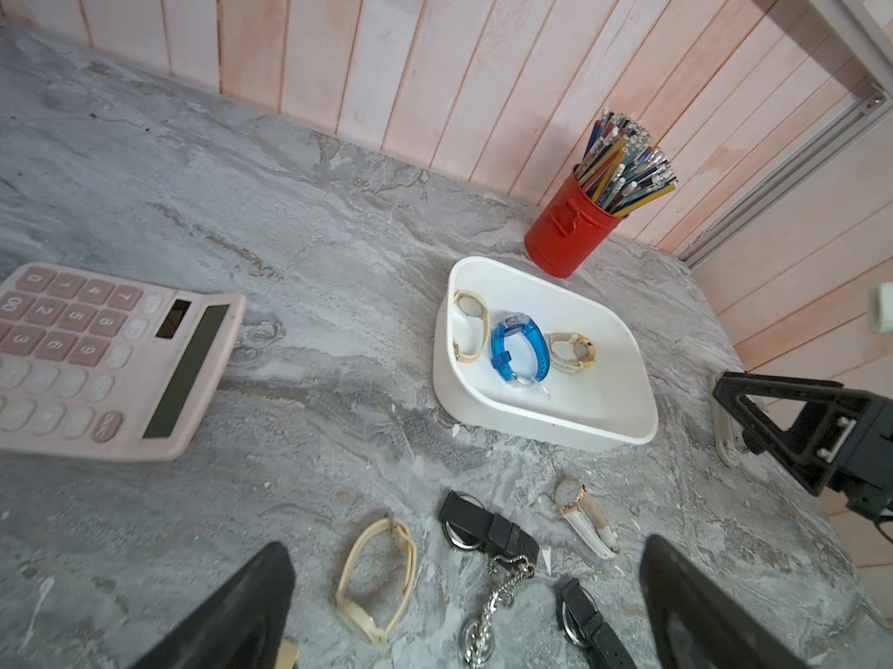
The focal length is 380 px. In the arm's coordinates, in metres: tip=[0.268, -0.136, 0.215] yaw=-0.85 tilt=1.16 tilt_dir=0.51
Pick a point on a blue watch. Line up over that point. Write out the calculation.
Blue watch: at (517, 324)
Spot straight below the gripper: (330, 609)
Error right in the image ≈ 0.138 m
Error up in the image ≈ 0.238 m
Image right, in the arm's axes = (cos(yaw), sin(yaw)) = (cos(-0.85), sin(-0.85)) = (0.660, -0.751)
Image up, in the arm's axes = (-sin(yaw), cos(yaw)) = (0.751, 0.660)
Move = error right · image right + error up · image up = 0.138 · (0.660, -0.751) + 0.238 · (0.751, 0.660) = (0.270, 0.053) m
New position = tip + move = (0.268, -0.136) + (0.270, 0.053) = (0.538, -0.083) m
Distance to move = √(0.270² + 0.053²) = 0.275 m
Lined up already (within 0.02 m)? 0.275 ≥ 0.02, so no
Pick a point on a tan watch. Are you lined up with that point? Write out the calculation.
Tan watch: at (391, 526)
Spot straight below the gripper: (330, 609)
Error right in the image ≈ 0.032 m
Error up in the image ≈ 0.047 m
Image right, in the arm's axes = (cos(yaw), sin(yaw)) = (cos(-0.85), sin(-0.85)) = (0.660, -0.751)
Image up, in the arm's axes = (-sin(yaw), cos(yaw)) = (0.751, 0.660)
Move = error right · image right + error up · image up = 0.032 · (0.660, -0.751) + 0.047 · (0.751, 0.660) = (0.056, 0.007) m
New position = tip + move = (0.268, -0.136) + (0.056, 0.007) = (0.324, -0.129) m
Distance to move = √(0.056² + 0.007²) = 0.056 m
Lined up (within 0.02 m)? 0.056 ≥ 0.02, so no
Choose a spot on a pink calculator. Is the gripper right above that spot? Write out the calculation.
Pink calculator: at (82, 365)
Spot straight below the gripper: (330, 609)
Error right in the image ≈ -0.174 m
Error up in the image ≈ 0.109 m
Image right, in the arm's axes = (cos(yaw), sin(yaw)) = (cos(-0.85), sin(-0.85)) = (0.660, -0.751)
Image up, in the arm's axes = (-sin(yaw), cos(yaw)) = (0.751, 0.660)
Move = error right · image right + error up · image up = -0.174 · (0.660, -0.751) + 0.109 · (0.751, 0.660) = (-0.033, 0.203) m
New position = tip + move = (0.268, -0.136) + (-0.033, 0.203) = (0.235, 0.067) m
Distance to move = √((-0.033)² + 0.203²) = 0.206 m
Lined up (within 0.02 m)? 0.206 ≥ 0.02, so no
